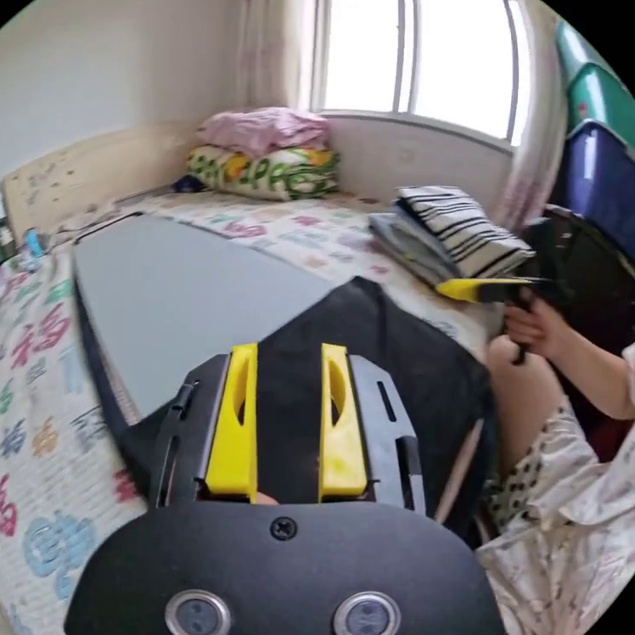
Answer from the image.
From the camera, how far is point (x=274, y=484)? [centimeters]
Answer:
26.1 cm
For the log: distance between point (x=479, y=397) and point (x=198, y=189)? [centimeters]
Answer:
242.7 cm
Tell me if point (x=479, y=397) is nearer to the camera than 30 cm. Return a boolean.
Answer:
false
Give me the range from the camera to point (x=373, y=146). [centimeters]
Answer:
160.0 cm
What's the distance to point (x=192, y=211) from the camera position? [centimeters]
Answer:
130.8 cm
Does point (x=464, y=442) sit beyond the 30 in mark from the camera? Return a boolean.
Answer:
false
